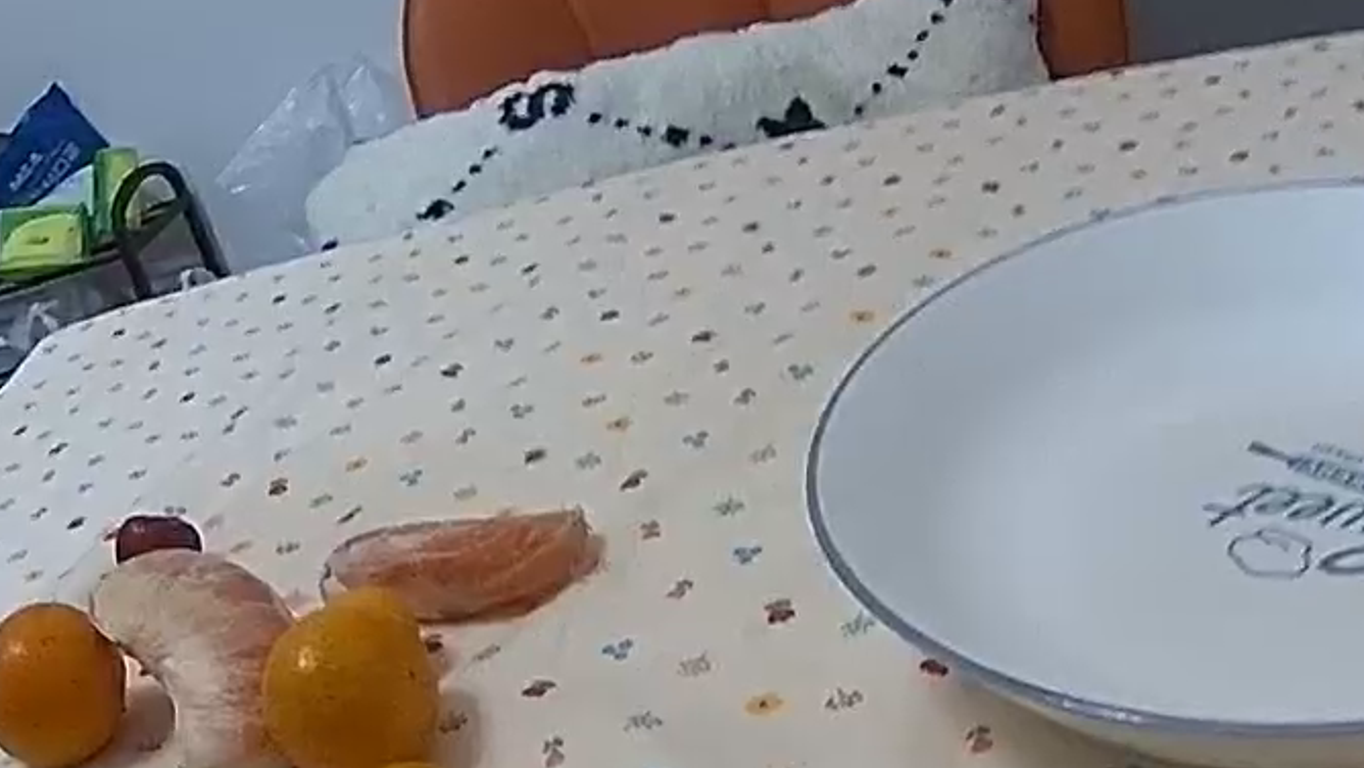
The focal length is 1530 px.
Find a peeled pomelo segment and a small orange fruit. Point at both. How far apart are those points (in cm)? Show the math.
Peeled pomelo segment: pixel (491, 564), depth ≈ 37.4 cm
Small orange fruit: pixel (50, 685), depth ≈ 36.1 cm
Offset across the image ≈ 11.4 cm
Depth offset = 37.4 − 36.1 = 1.3 cm
Total distance = √(offset across the image² + depth offset²) = √(11.4² + 1.3²) = 11.5 cm
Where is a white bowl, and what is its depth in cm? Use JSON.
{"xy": [1320, 472], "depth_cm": 31.6}
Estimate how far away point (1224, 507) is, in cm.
31.7
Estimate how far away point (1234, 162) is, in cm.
48.5
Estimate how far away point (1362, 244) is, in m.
0.35
